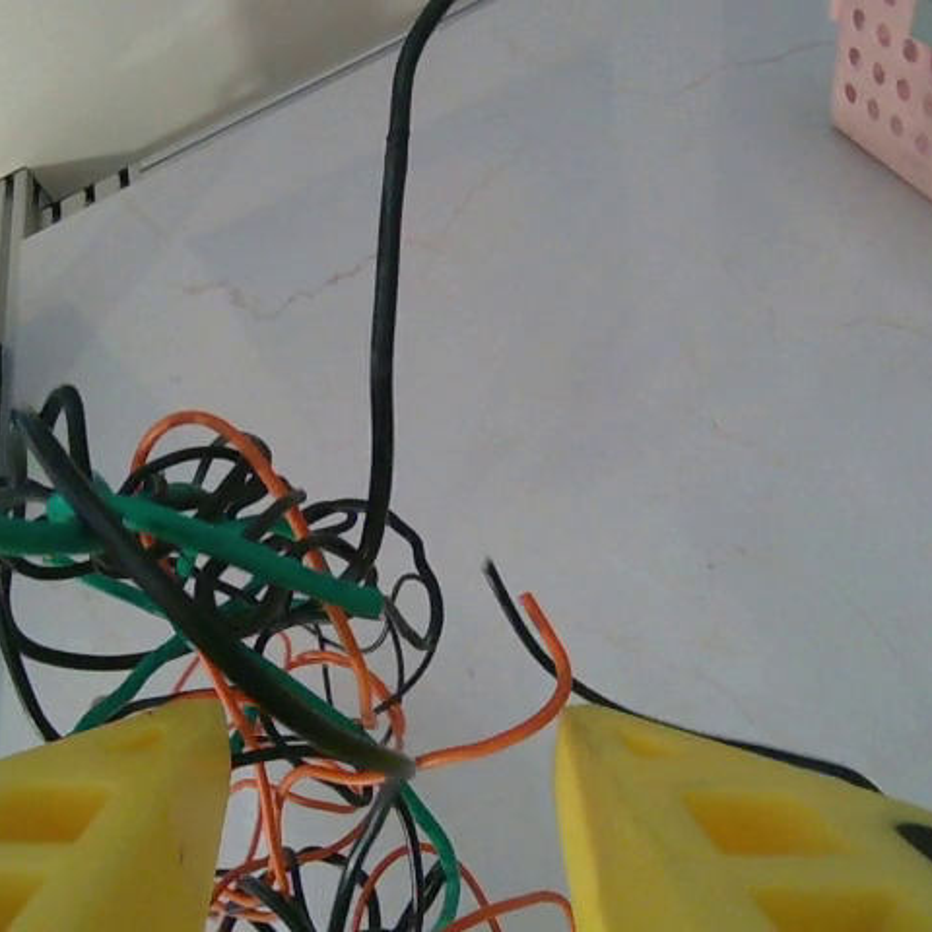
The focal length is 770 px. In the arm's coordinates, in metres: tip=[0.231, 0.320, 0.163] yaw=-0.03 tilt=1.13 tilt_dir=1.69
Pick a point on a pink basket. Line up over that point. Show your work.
Pink basket: pixel (921, 111)
Spot straight below the gripper: (549, 899)
Error right in the picture ≈ 0.171 m
Error up in the picture ≈ 0.244 m
Picture right, in the arm's axes = (cos(yaw), sin(yaw)) = (cos(-0.03), sin(-0.03)) = (1.000, -0.030)
Picture up, in the arm's axes = (-sin(yaw), cos(yaw)) = (0.030, 1.000)
Move = error right · picture right + error up · picture up = 0.171 · (1.000, -0.030) + 0.244 · (0.030, 1.000) = (0.178, 0.239) m
Goal = tip + move = (0.231, 0.320) + (0.178, 0.239) = (0.409, 0.559) m
Distance to move = √(0.178² + 0.239²) = 0.298 m
Lined up to begin with (within 0.02 m)? 0.298 ≥ 0.02, so no
